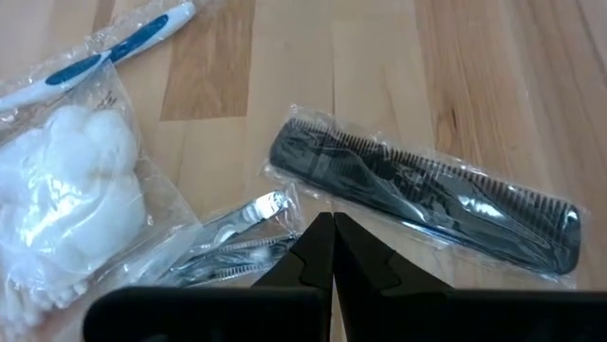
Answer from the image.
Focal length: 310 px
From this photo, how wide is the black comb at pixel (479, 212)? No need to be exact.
Roughly 3 cm
